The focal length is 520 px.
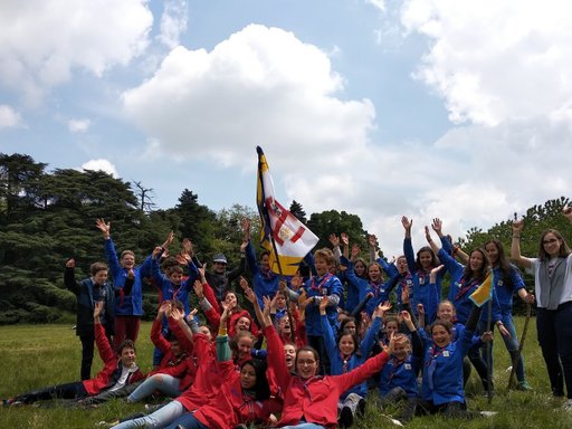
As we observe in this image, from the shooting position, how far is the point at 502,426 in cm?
593

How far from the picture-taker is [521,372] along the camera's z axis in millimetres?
8306

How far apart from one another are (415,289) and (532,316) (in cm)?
2951

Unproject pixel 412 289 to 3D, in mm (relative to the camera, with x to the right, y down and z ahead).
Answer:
(2386, 1421, 9831)

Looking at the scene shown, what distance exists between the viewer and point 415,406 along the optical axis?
6796 millimetres

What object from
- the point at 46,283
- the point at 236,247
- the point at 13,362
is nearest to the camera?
the point at 13,362

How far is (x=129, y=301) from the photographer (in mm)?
9975

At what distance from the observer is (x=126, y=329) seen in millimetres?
10154

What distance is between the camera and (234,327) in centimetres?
879

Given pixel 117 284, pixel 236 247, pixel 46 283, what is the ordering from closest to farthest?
pixel 117 284, pixel 46 283, pixel 236 247

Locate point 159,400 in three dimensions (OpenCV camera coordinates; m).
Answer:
(-1.95, 2.86, 7.99)

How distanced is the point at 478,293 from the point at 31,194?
5206cm

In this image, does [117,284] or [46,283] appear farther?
[46,283]

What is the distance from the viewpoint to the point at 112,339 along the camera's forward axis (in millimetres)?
10244

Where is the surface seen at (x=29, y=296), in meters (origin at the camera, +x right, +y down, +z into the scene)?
(-22.49, 7.21, 45.41)

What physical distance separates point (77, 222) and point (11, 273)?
746 centimetres

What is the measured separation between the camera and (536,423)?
588 centimetres

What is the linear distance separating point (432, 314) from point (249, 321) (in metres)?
3.24

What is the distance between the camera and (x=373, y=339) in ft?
25.1

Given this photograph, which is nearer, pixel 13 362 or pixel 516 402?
pixel 516 402

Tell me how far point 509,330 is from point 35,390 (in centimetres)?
771

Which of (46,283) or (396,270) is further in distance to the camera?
(46,283)

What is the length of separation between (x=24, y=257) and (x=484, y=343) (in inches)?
1873
